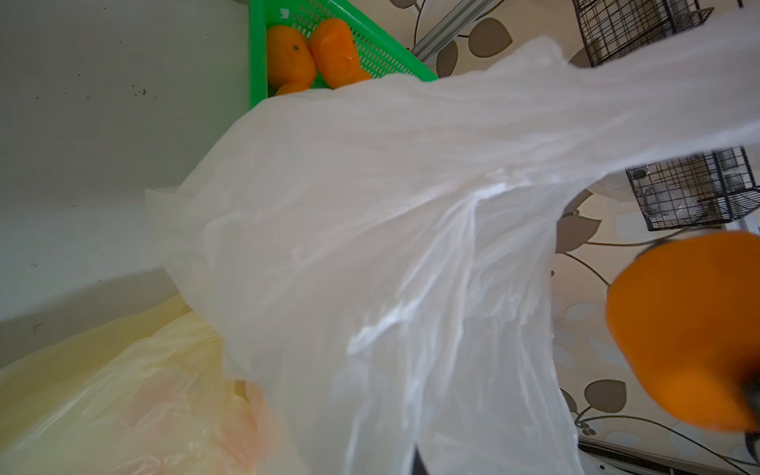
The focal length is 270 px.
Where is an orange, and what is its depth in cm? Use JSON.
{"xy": [291, 66], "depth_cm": 32.9}
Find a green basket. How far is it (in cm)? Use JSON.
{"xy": [384, 56], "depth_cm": 42.0}
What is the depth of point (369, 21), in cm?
37.9
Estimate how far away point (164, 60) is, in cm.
28.1
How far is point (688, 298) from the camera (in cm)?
14.0
